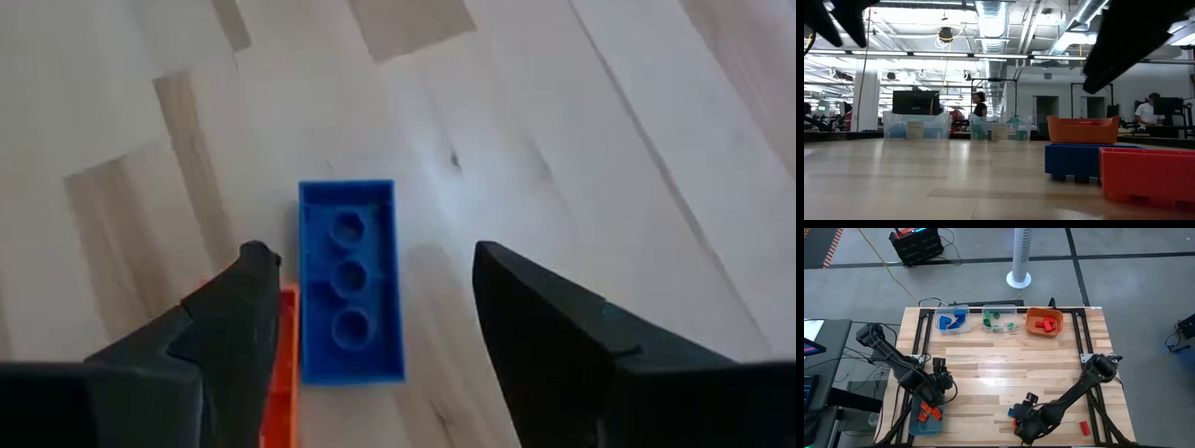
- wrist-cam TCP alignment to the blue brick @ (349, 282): left by 3 millimeters and down by 31 millimeters
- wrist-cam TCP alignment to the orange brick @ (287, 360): left by 23 millimeters and down by 52 millimeters
